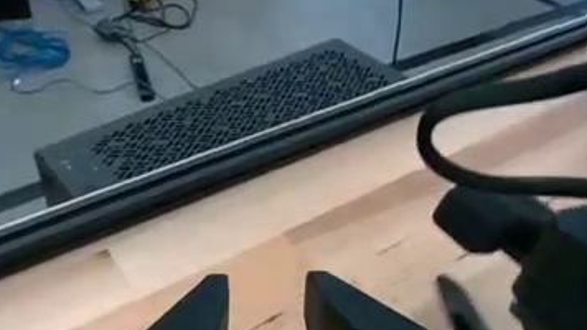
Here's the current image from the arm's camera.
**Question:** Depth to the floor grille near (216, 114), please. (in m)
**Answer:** 0.815 meters.

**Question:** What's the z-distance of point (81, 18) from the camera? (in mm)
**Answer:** 2254 millimeters.

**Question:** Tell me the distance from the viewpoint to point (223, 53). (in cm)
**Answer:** 213.6 centimeters.

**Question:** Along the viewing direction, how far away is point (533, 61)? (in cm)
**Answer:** 56.3 centimeters.

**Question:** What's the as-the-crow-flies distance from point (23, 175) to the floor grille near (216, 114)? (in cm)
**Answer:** 97.6 centimeters.

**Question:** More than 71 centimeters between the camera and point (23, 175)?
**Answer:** Yes.

